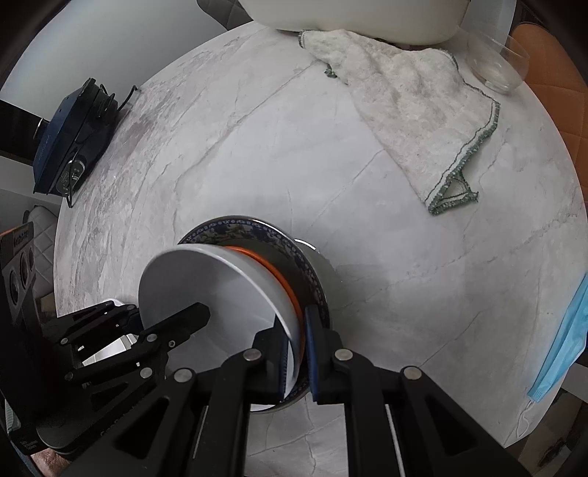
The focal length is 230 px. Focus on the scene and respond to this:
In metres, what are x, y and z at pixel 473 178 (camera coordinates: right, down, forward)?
(0.162, -0.070, 0.149)

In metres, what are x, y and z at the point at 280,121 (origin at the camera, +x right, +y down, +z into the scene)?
(-0.016, -0.142, 0.209)

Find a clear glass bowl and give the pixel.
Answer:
(495, 66)

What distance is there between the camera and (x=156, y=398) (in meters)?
0.051

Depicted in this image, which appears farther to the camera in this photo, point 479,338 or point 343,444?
point 343,444

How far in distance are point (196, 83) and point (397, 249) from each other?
38.5cm

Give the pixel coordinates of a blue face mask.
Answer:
(562, 337)

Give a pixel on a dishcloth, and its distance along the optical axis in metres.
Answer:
(415, 121), 0.154 metres

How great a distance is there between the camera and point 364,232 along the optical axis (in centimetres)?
17.5

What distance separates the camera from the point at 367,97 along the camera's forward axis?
167 mm

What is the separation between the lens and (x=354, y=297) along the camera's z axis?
0.565 feet

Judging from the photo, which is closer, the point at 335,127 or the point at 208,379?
the point at 208,379

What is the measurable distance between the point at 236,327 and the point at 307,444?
14.8cm

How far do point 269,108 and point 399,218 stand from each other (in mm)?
183

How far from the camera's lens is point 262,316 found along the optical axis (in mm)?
153

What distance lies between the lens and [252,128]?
8.56 inches

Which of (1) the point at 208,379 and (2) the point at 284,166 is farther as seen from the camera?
(2) the point at 284,166

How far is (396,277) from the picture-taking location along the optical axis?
6.47 inches

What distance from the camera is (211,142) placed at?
23.2 cm

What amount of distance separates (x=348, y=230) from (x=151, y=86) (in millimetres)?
547
